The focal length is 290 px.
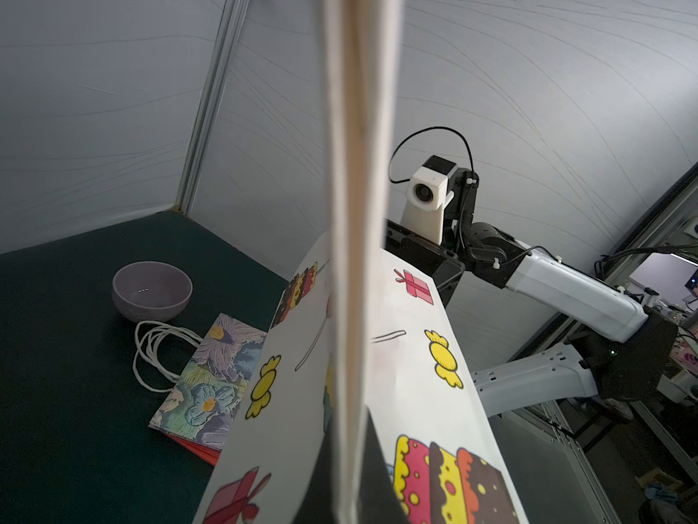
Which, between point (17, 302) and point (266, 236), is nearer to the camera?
point (17, 302)

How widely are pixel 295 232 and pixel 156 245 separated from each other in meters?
0.33

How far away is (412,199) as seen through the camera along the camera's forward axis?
1.027 feet

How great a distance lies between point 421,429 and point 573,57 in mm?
760

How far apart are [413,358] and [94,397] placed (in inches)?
18.05

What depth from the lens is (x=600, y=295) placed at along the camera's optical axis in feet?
1.29

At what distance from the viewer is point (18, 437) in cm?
32.3

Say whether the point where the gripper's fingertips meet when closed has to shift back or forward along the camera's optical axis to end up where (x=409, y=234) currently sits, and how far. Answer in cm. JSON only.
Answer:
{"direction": "forward", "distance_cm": 23.8}

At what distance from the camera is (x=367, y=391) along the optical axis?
9.4cm

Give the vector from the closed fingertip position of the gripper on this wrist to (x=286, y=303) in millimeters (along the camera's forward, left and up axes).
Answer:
(76, 37, 25)

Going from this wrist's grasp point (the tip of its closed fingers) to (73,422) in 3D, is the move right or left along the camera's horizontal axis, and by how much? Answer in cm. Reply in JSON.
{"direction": "left", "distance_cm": 32.8}

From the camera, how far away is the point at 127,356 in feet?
1.45

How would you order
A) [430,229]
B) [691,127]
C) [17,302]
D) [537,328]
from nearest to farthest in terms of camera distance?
[430,229], [17,302], [691,127], [537,328]

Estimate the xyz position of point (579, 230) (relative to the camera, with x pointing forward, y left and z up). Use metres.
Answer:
(0.664, -0.522, 0.068)

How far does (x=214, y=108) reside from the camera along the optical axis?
746 mm

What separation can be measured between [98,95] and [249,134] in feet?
1.02

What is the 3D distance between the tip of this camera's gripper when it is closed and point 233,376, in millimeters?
427

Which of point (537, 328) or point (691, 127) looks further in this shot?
point (537, 328)

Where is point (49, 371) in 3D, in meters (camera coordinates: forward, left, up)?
(0.381, 0.386, -0.132)

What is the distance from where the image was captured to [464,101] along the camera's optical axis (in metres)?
0.63

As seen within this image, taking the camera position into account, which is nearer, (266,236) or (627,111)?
(627,111)

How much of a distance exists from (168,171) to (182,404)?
1.891ft

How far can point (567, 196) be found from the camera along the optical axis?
647 millimetres

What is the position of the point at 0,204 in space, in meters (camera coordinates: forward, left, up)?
(0.451, 0.541, 0.084)

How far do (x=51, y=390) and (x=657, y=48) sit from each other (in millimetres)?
1092

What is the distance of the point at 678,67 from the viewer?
538 mm

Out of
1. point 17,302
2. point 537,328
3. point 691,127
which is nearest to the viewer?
point 17,302
